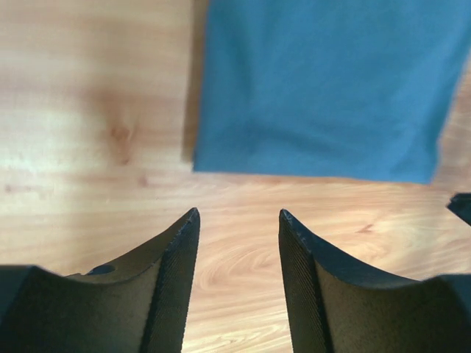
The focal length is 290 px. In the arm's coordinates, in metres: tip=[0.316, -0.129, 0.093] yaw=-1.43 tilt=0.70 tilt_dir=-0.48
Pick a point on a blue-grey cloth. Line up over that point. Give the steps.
Blue-grey cloth: at (321, 87)
Where the gripper would land: (192, 176)
Gap right in the image ≈ 0.102 m
Gap up in the image ≈ 0.065 m
Image right, in the arm's axes = (cos(yaw), sin(yaw)) = (cos(-1.43), sin(-1.43)) = (0.140, -0.990)
Image up, in the arm's axes = (-sin(yaw), cos(yaw)) = (0.990, 0.140)
Move = gap right × image right + gap up × image up = 0.102 × (0.140, -0.990) + 0.065 × (0.990, 0.140) = (0.079, -0.092) m
Goal = tip + move = (0.316, -0.129) + (0.079, -0.092) = (0.395, -0.221) m
Length of the move = √(0.079² + (-0.092)²) = 0.121 m
Already lined up (within 0.02 m)? 0.121 ≥ 0.02, so no
